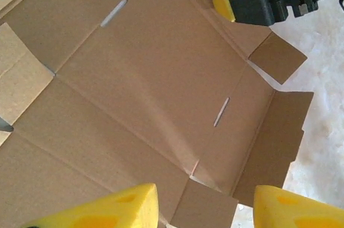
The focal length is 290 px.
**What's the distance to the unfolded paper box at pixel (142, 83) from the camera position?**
10.4 in

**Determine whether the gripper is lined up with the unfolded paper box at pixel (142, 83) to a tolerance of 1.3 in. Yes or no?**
No

